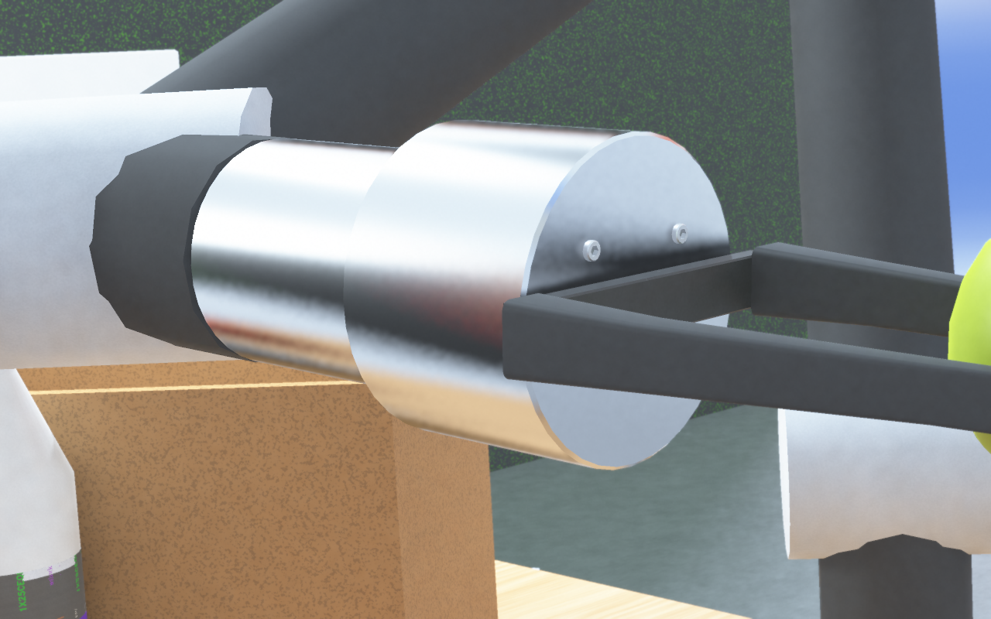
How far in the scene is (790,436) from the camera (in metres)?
0.762

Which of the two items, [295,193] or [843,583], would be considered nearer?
[295,193]

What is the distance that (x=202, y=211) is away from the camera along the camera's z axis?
0.506m

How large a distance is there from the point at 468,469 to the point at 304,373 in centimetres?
14.3

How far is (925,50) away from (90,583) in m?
0.469

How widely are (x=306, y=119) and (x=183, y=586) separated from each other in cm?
37.9

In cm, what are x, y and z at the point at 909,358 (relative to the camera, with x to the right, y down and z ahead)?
(7.8, 0.9, 35.2)

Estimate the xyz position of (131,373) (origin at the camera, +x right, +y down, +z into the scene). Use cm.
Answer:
(-23.5, 4.1, 119.6)

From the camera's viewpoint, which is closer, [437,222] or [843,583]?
[437,222]

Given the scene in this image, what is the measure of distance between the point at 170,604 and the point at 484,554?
287 millimetres

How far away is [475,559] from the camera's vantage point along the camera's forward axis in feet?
3.653

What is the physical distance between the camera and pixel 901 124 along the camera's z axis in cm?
79.5

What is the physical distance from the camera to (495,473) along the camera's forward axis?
16.479 feet

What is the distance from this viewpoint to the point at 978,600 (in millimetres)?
3647

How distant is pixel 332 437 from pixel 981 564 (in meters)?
3.239

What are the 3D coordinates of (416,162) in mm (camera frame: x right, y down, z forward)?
(-19, -36, 454)

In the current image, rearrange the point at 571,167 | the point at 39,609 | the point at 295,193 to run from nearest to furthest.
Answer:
the point at 571,167 → the point at 295,193 → the point at 39,609

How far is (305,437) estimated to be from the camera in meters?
0.884

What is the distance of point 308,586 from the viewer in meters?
0.894

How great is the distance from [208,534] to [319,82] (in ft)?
1.183

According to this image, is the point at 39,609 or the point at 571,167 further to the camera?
the point at 39,609

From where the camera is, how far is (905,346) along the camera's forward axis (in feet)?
2.542

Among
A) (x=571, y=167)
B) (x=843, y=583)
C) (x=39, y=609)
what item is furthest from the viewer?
(x=39, y=609)
